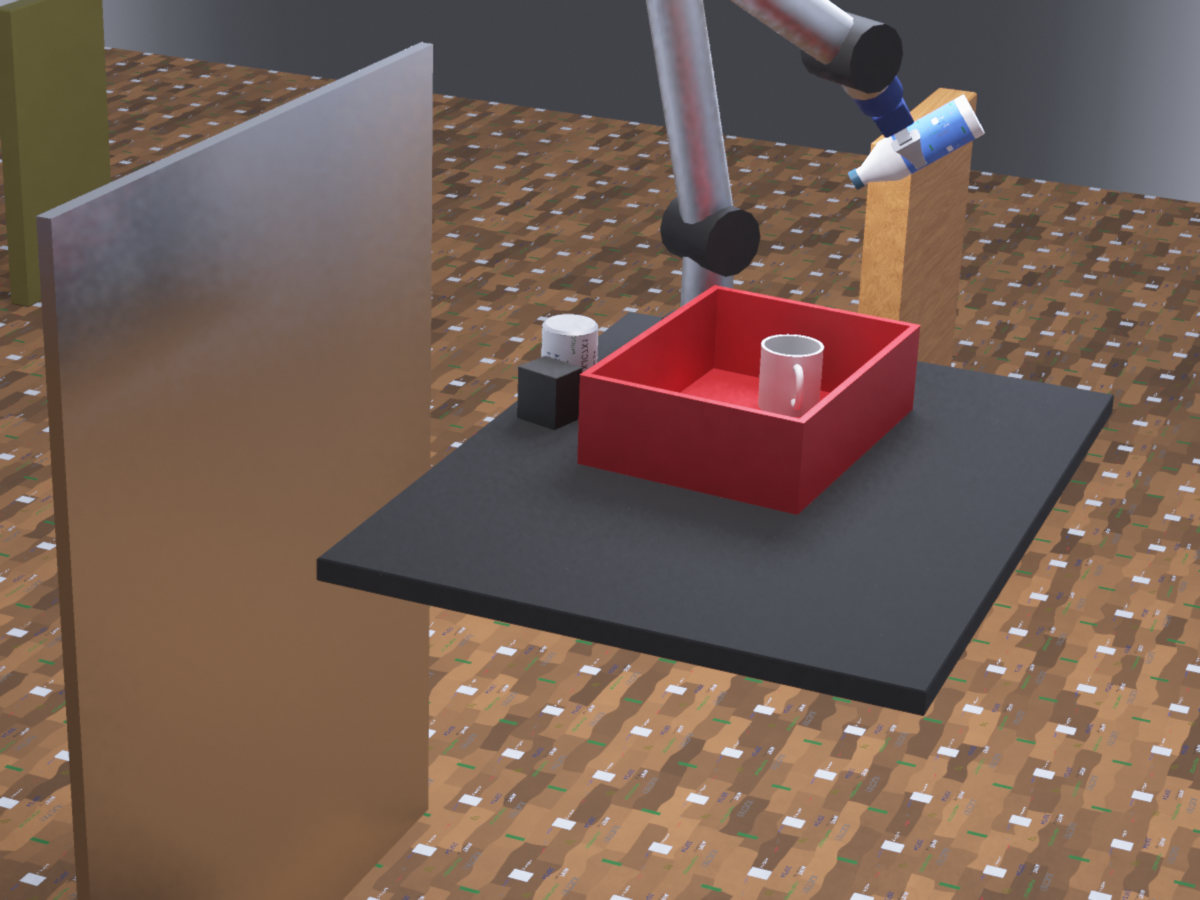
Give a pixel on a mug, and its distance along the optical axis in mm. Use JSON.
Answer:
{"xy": [790, 375], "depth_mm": 3188}

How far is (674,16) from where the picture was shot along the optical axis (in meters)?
3.199

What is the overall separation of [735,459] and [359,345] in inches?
31.14

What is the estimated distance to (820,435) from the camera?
9.663ft

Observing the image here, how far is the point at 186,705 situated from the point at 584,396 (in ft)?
2.319

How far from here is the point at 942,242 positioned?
469.3 centimetres

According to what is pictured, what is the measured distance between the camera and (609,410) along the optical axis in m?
3.003

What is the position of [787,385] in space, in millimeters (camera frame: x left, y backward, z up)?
(-247, -3194, 85)

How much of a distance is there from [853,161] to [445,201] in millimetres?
1398

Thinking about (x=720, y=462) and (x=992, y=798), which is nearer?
(x=720, y=462)

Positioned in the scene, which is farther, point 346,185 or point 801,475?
point 346,185

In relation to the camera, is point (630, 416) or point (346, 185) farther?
point (346, 185)

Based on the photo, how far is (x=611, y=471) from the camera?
303.2 centimetres

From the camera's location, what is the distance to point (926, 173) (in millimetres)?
4477

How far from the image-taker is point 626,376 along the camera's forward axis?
3109 mm

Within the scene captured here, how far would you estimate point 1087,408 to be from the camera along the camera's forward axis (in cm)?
328.3

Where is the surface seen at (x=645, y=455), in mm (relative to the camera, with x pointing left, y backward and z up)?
(-56, -3001, -7)

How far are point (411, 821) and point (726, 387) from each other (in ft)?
3.646
